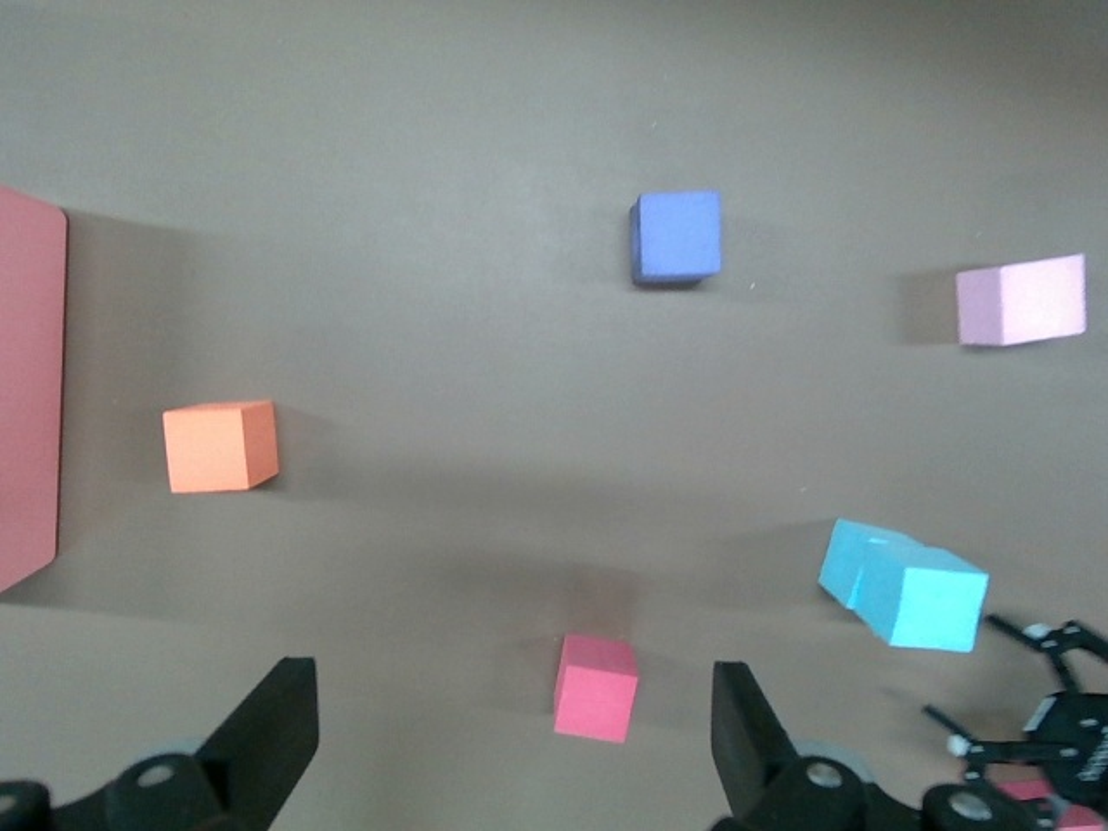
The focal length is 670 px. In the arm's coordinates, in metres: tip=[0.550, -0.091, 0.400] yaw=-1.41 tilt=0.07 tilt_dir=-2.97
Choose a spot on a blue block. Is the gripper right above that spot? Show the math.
Blue block: pixel (676, 225)
Going straight down, the gripper lands at: (546, 420)
Gap right in the picture ≈ 0.098 m
Gap up in the picture ≈ 0.150 m
Picture right, in the arm's axes = (cos(yaw), sin(yaw)) = (cos(-1.41), sin(-1.41)) = (0.160, -0.987)
Picture up, in the arm's axes = (-sin(yaw), cos(yaw)) = (0.987, 0.160)
Move = gap right × picture right + gap up × picture up = 0.098 × (0.160, -0.987) + 0.150 × (0.987, 0.160) = (0.164, -0.073) m
New position = tip + move = (0.550, -0.091) + (0.164, -0.073) = (0.714, -0.164) m
Length of the move = √(0.164² + (-0.073)²) = 0.180 m
Lined up (within 0.02 m)? 0.180 ≥ 0.02, so no
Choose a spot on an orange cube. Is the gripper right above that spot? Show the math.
Orange cube: pixel (220, 445)
Going straight down, the gripper lands at: (546, 420)
Gap right in the picture ≈ -0.246 m
Gap up in the picture ≈ -0.004 m
Picture right, in the arm's axes = (cos(yaw), sin(yaw)) = (cos(-1.41), sin(-1.41)) = (0.160, -0.987)
Picture up, in the arm's axes = (-sin(yaw), cos(yaw)) = (0.987, 0.160)
Move = gap right × picture right + gap up × picture up = -0.246 × (0.160, -0.987) + (-0.004) × (0.987, 0.160) = (-0.043, 0.242) m
New position = tip + move = (0.550, -0.091) + (-0.043, 0.242) = (0.507, 0.151) m
Length of the move = √((-0.043)² + 0.242²) = 0.246 m
Lined up (within 0.02 m)? 0.246 ≥ 0.02, so no
